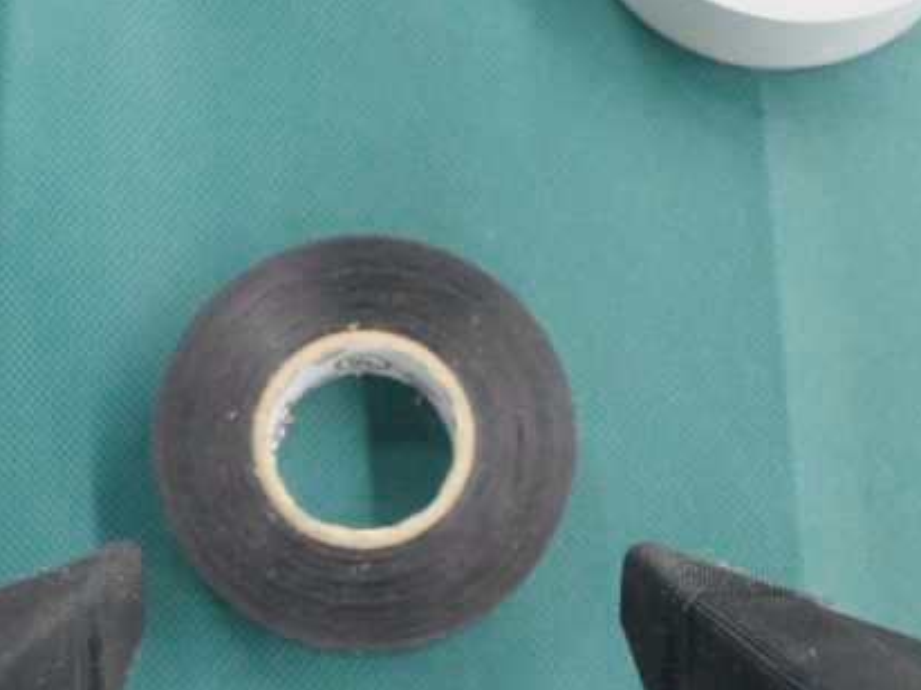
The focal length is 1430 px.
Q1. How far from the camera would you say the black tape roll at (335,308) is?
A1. Roughly 238 mm.

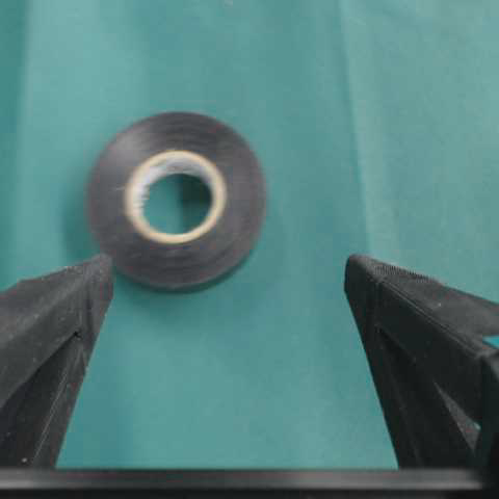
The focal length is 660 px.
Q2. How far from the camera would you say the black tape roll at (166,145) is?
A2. Roughly 258 mm.

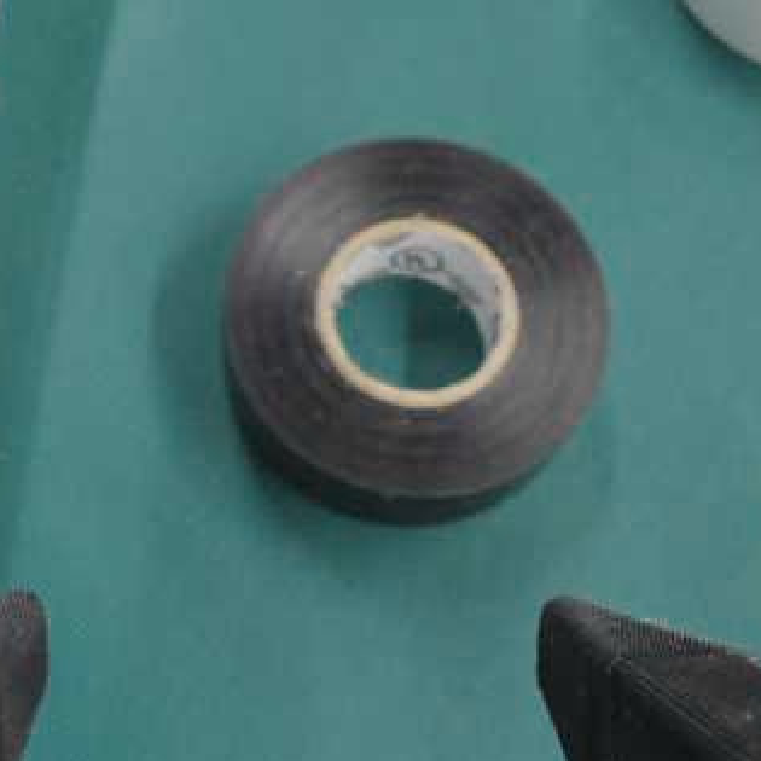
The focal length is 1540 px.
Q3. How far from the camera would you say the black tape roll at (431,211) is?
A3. Roughly 282 mm.

